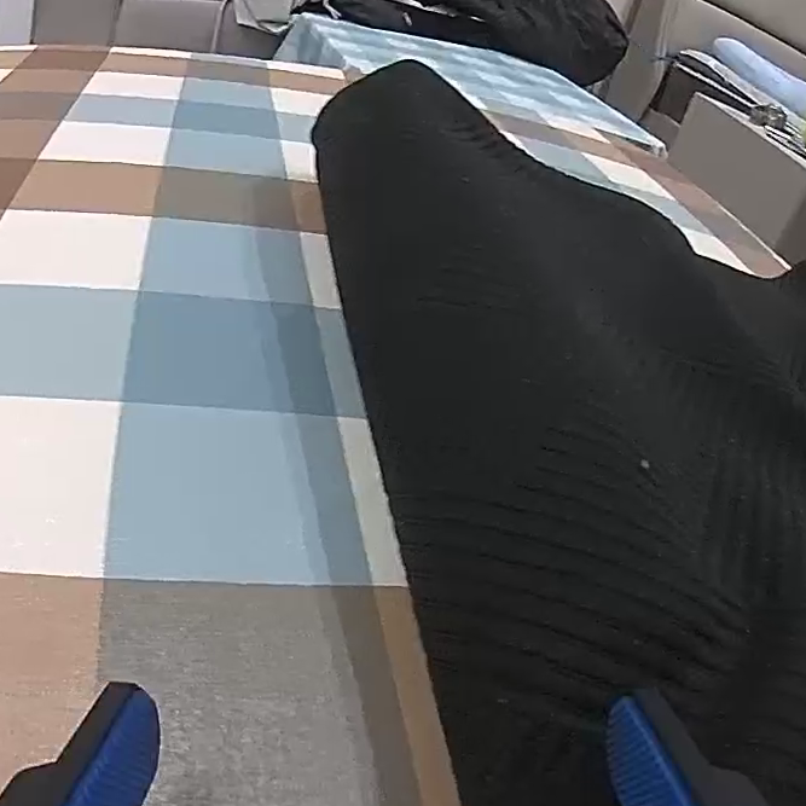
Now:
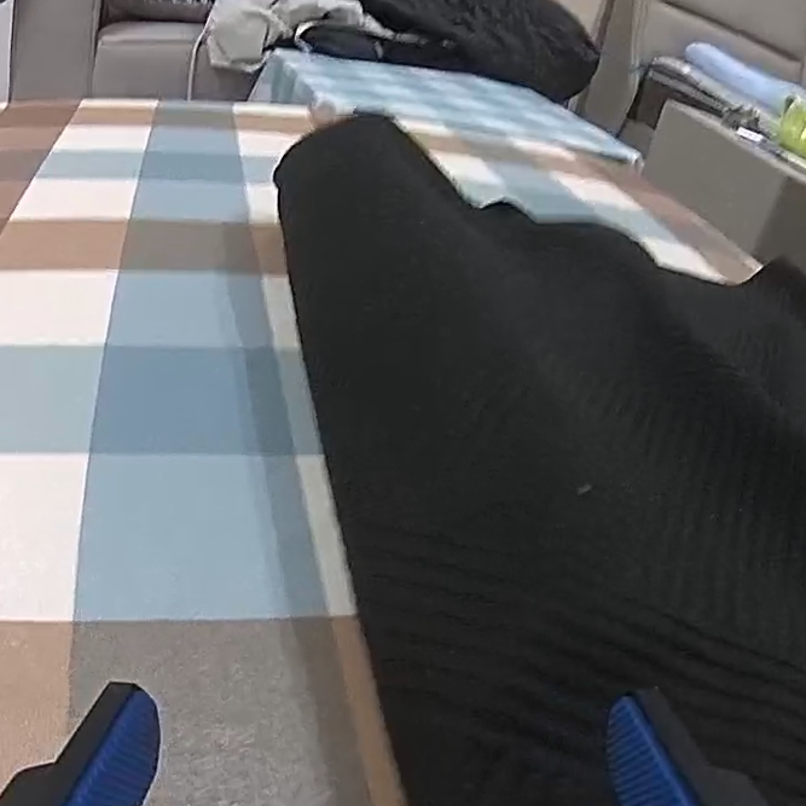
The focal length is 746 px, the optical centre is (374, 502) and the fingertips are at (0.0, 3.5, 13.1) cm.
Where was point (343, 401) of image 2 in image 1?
[386, 365]
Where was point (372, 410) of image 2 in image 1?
[422, 377]
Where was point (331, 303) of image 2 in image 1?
[375, 261]
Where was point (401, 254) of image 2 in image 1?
[454, 220]
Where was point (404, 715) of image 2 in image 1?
[455, 693]
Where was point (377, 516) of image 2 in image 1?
[428, 486]
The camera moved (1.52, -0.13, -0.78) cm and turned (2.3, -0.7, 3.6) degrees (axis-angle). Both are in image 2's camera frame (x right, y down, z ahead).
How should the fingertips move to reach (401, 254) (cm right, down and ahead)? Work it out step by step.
Match in image 1: (454, 220)
Lens distortion: small
With the camera's turn undone = (454, 220) rotated by (-2.3, 0.7, -3.6) degrees = (445, 249)
Shift in x = 445 - 401 = 44 px
Pixels from centre = 445 - 374 = 71 px
Depth = (focal length · move right - pixels from centre · move ahead) / shift = (746 · 1.52 - 71 · (-0.78)) / 44 = (1133.92 - (-55.38)) / 44 = 1189.3 / 44 = 27.0 cm
Right of the camera ≈ 1.0 cm
Down from the camera ≈ -9.4 cm
From the fingertips = (right, down, depth) - fingertips = (1.0, -9.4, 27.0) - (0.0, 3.5, 13.1) = (1.0, -12.9, 13.9) cm
Between the fingers? no
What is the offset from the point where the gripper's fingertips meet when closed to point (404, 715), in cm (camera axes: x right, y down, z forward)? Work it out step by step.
Match in image 1: (455, 693)
Lens distortion: small
With the camera's turn undone = (455, 693) rotated by (-2.3, 0.7, -3.6) degrees = (478, 720)
Shift in x = 478 - 404 = 74 px
Pixels from centre = 478 - 374 = 104 px
Depth = (focal length · move right - pixels from centre · move ahead) / shift = (746 · 1.52 - 104 · (-0.78)) / 74 = (1133.92 - (-81.12)) / 74 = 1215.04 / 74 = 16.4 cm
Right of the camera = (x - centre x) · depth / focal length = (404 - 374) · 16.4 / 746 = 0.7 cm
Down from the camera = (y - centre y) · depth / focal length = (715 - 502) · 16.4 / 746 = 4.7 cm
From the fingertips = (right, down, depth) - fingertips = (0.7, 4.7, 16.4) - (0.0, 3.5, 13.1) = (0.7, 1.2, 3.3) cm
Between the fingers? no
